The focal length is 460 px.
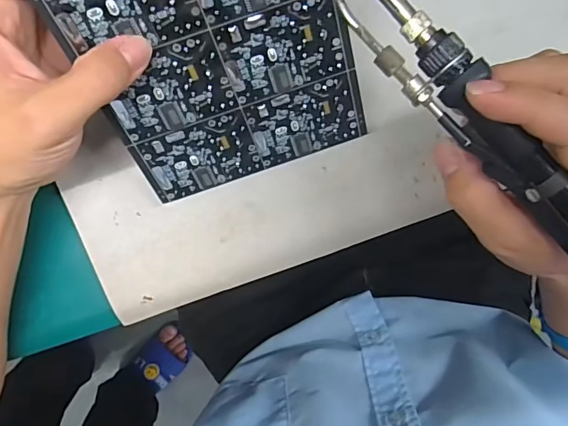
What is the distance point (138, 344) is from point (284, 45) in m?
1.027

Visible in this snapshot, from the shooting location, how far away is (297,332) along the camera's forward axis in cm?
46.1

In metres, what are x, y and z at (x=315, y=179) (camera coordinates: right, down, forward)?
(0.021, -0.023, 0.307)

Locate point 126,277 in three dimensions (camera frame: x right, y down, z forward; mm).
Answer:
(-104, 43, 314)

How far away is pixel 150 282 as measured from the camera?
1.039ft

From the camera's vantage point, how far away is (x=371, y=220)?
1.017 feet

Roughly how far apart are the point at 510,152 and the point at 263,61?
133 millimetres

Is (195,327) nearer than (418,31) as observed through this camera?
No

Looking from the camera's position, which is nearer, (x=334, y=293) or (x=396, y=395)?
(x=396, y=395)

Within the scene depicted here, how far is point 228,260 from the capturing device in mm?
315

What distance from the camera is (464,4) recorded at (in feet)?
0.955

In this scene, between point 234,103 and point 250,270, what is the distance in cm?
11.6

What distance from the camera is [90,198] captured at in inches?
12.07

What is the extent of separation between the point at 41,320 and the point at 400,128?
27.4cm

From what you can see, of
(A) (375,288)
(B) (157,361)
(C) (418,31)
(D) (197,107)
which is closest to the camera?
(C) (418,31)

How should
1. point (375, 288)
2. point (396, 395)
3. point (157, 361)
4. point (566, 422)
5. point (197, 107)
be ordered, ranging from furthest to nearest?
point (157, 361), point (375, 288), point (396, 395), point (566, 422), point (197, 107)

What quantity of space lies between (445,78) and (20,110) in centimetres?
18.5

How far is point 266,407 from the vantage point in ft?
1.174

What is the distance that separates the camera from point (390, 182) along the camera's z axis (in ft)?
1.004

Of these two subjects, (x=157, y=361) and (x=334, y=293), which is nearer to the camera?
(x=334, y=293)

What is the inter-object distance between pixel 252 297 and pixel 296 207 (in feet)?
0.791

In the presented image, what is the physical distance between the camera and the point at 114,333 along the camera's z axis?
109.9 cm

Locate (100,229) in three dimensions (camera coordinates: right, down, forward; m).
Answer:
(-0.120, 0.011, 0.310)
